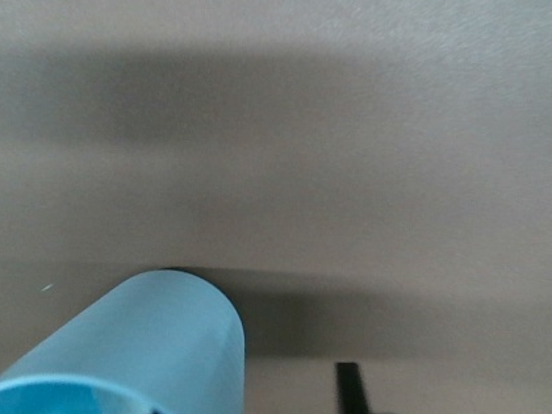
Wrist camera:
I want to know how far point <529, 159> is from the camera. No need to be exact.
Answer:
6 inches
How far is point <360, 134> from where the picture was taken? No need to be exact.
Answer:
7 inches
how far point <82, 406> from point <389, 92>
No need to be exact.
Answer:
6 inches
How far back from the lens is point <203, 184>? No need to be exact.
Answer:
7 inches
Say the depth of point <82, 406>. No need to be exact.
Answer:
7 inches
How far back from the lens is point <389, 92>? No need to be exact.
Answer:
6 inches
